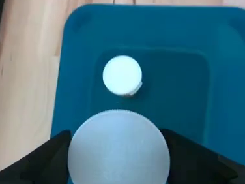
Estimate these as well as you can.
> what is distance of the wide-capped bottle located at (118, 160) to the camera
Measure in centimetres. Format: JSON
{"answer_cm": 9.3}
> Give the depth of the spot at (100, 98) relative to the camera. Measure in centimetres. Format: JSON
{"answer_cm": 20.9}
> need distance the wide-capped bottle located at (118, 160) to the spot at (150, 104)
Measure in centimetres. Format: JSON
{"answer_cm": 11.8}
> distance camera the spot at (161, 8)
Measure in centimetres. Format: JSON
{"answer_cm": 14.8}
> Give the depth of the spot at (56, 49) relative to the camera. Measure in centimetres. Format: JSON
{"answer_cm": 22.2}
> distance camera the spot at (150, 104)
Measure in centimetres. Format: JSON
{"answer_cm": 20.6}
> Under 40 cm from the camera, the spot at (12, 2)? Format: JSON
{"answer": true}
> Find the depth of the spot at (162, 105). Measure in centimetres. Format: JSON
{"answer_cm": 20.5}
